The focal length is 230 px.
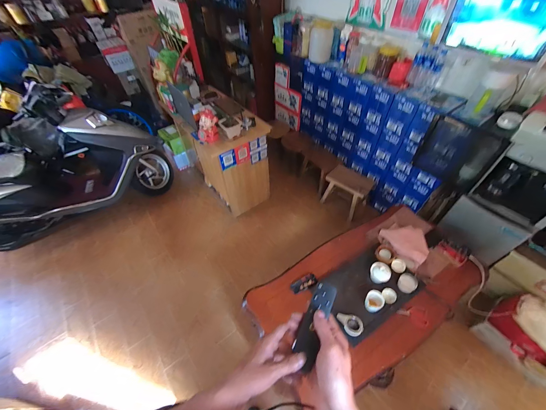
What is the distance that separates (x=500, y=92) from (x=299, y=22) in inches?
57.46

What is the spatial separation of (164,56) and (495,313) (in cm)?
280.2

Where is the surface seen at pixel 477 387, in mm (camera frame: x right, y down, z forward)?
(1079, 961, 1232)

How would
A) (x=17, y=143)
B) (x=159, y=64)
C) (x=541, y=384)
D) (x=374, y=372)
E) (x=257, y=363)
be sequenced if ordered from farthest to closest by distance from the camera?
(x=17, y=143)
(x=159, y=64)
(x=541, y=384)
(x=374, y=372)
(x=257, y=363)

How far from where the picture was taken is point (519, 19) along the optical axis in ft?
3.586

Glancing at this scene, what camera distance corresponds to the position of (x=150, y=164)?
220.1 centimetres

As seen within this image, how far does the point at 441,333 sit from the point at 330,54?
2.106m

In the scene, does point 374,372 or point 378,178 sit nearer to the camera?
point 374,372

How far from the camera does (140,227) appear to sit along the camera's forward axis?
2097 millimetres

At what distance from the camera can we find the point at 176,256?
6.202 feet

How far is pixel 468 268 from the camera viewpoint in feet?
3.908

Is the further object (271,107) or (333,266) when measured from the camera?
(271,107)

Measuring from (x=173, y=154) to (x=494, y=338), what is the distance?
2793 millimetres

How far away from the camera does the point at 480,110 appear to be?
1.269 metres

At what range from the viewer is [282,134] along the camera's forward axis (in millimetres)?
2461

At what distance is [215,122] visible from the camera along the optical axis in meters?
1.493

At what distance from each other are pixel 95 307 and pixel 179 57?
6.602 ft

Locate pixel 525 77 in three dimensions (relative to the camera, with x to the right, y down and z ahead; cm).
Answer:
(126.5, -63.7, 116.5)

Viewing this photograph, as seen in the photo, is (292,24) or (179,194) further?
(179,194)

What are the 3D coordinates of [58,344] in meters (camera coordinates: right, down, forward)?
(-1.407, 0.911, 1.526)

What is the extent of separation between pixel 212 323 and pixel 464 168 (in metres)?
1.826

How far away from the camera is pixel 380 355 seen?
39.50 inches

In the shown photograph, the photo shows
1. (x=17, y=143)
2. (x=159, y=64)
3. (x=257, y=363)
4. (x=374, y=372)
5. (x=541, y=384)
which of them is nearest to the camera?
(x=257, y=363)
